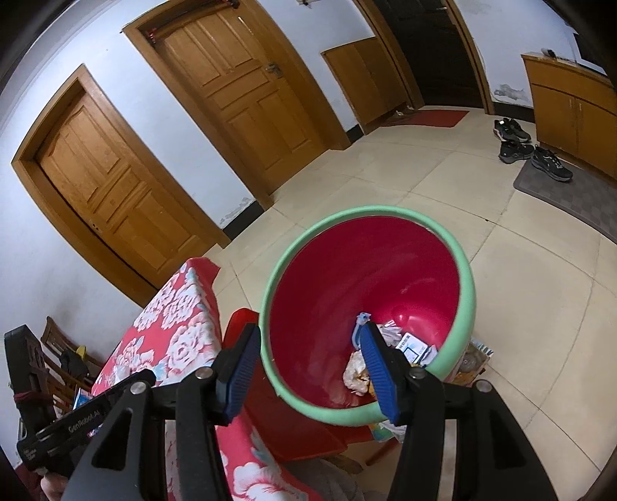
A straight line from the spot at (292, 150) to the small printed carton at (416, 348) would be 79.0 inches long.
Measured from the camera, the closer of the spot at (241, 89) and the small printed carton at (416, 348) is the small printed carton at (416, 348).
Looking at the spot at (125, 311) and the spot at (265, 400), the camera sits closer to the spot at (265, 400).
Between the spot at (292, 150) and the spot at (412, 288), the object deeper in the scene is the spot at (292, 150).
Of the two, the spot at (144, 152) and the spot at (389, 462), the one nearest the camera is the spot at (389, 462).
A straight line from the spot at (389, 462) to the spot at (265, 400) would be 18.7 inches long.
